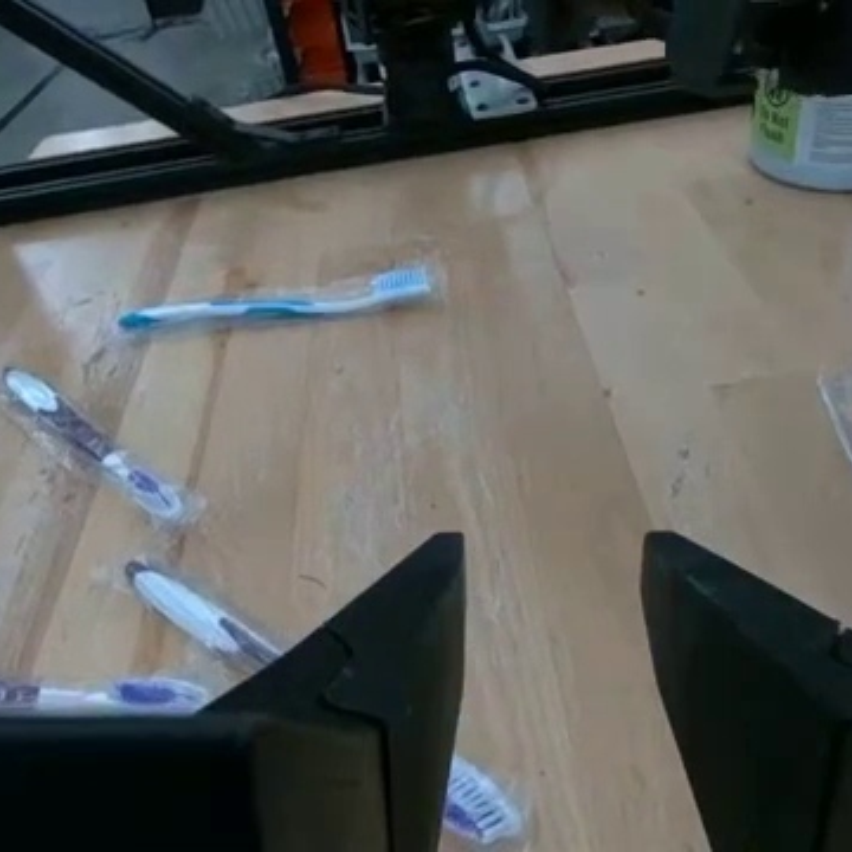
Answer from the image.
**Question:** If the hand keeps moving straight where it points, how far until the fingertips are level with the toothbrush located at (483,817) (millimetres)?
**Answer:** 63

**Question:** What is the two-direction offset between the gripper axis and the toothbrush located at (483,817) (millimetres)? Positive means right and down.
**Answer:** (-9, 117)

